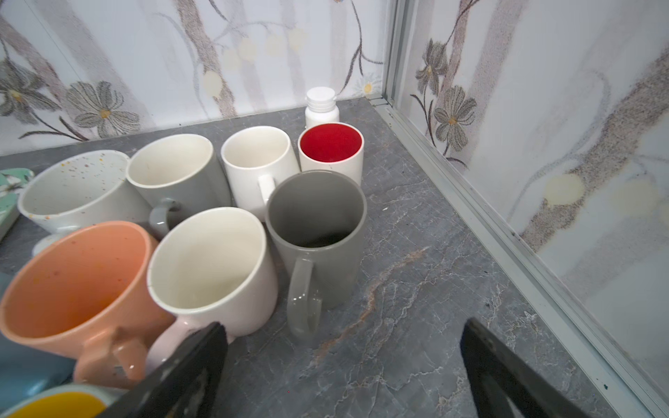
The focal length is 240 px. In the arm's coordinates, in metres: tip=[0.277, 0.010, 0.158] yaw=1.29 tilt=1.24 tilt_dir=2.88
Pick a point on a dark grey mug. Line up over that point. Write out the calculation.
Dark grey mug: at (317, 205)
Spot straight below the gripper: (346, 393)
Error right in the image ~ -0.025 m
Error up in the image ~ 0.131 m
Image right, in the arm's axes = (cos(yaw), sin(yaw)) = (cos(1.29), sin(1.29)) = (0.277, 0.961)
Image up, in the arm's axes = (-sin(yaw), cos(yaw)) = (-0.961, 0.277)
Move = error right * image right + error up * image up = -0.025 * (0.277, 0.961) + 0.131 * (-0.961, 0.277) = (-0.133, 0.012) m
Goal = tip + move = (0.277, 0.010) + (-0.133, 0.012) = (0.144, 0.022) m
Distance to move = sqrt((-0.133)**2 + 0.012**2) = 0.134 m
Lined up before the move (within 0.02 m)? 0.134 >= 0.02, so no
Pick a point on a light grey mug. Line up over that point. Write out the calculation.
Light grey mug: at (175, 170)
Spot straight below the gripper: (346, 393)
Error right in the image ~ -0.196 m
Error up in the image ~ 0.188 m
Image right, in the arm's axes = (cos(yaw), sin(yaw)) = (cos(1.29), sin(1.29)) = (0.277, 0.961)
Image up, in the arm's axes = (-sin(yaw), cos(yaw)) = (-0.961, 0.277)
Move = error right * image right + error up * image up = -0.196 * (0.277, 0.961) + 0.188 * (-0.961, 0.277) = (-0.235, -0.136) m
Goal = tip + move = (0.277, 0.010) + (-0.235, -0.136) = (0.042, -0.126) m
Distance to move = sqrt((-0.235)**2 + (-0.136)**2) = 0.272 m
Lined up before the move (within 0.02 m)? 0.272 >= 0.02, so no
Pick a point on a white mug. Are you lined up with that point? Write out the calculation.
White mug: at (256, 153)
Spot straight below the gripper: (346, 393)
Error right in the image ~ -0.114 m
Error up in the image ~ 0.232 m
Image right, in the arm's axes = (cos(yaw), sin(yaw)) = (cos(1.29), sin(1.29)) = (0.277, 0.961)
Image up, in the arm's axes = (-sin(yaw), cos(yaw)) = (-0.961, 0.277)
Move = error right * image right + error up * image up = -0.114 * (0.277, 0.961) + 0.232 * (-0.961, 0.277) = (-0.255, -0.045) m
Goal = tip + move = (0.277, 0.010) + (-0.255, -0.045) = (0.022, -0.035) m
Distance to move = sqrt((-0.255)**2 + (-0.045)**2) = 0.259 m
Lined up (within 0.02 m)? 0.259 >= 0.02, so no
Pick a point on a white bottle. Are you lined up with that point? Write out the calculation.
White bottle: at (321, 112)
Spot straight below the gripper: (346, 393)
Error right in the image ~ -0.027 m
Error up in the image ~ 0.278 m
Image right, in the arm's axes = (cos(yaw), sin(yaw)) = (cos(1.29), sin(1.29)) = (0.277, 0.961)
Image up, in the arm's axes = (-sin(yaw), cos(yaw)) = (-0.961, 0.277)
Move = error right * image right + error up * image up = -0.027 * (0.277, 0.961) + 0.278 * (-0.961, 0.277) = (-0.275, 0.051) m
Goal = tip + move = (0.277, 0.010) + (-0.275, 0.051) = (0.002, 0.061) m
Distance to move = sqrt((-0.275)**2 + 0.051**2) = 0.280 m
Lined up (within 0.02 m)? 0.280 >= 0.02, so no
